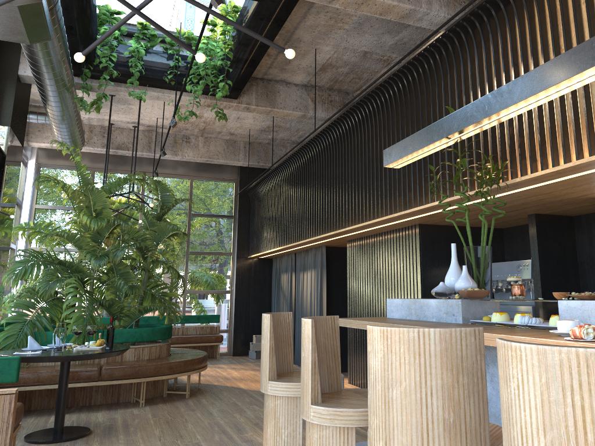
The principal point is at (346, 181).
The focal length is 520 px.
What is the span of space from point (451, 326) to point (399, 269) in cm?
328

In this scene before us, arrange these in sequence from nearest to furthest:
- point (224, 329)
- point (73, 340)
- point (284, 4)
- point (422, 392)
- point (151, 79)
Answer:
point (422, 392) < point (284, 4) < point (73, 340) < point (151, 79) < point (224, 329)

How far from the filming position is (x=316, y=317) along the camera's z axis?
287 centimetres

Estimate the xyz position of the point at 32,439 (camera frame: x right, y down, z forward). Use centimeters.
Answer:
(-272, 224, 447)

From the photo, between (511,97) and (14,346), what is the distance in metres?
5.77

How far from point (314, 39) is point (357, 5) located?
173cm

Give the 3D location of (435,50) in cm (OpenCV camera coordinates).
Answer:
(83, -123, 481)

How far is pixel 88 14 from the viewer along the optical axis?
525cm

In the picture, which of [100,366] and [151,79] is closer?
[100,366]

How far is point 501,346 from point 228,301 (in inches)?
409

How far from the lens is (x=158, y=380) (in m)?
6.51

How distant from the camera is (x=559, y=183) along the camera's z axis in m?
3.80

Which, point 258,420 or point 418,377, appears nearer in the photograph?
point 418,377

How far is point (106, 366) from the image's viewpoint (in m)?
5.79

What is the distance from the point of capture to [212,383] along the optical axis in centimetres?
741

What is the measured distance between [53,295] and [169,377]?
2.31 m

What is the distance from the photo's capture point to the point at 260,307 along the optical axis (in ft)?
36.4

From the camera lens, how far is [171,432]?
4.76 meters

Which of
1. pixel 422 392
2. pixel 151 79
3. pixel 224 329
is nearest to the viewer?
pixel 422 392

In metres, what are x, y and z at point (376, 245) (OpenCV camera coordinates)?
(0.39, 0.85, 6.87)

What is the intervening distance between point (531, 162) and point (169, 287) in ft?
19.3

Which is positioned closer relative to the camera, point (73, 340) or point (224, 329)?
point (73, 340)

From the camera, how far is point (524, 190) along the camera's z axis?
4072 millimetres
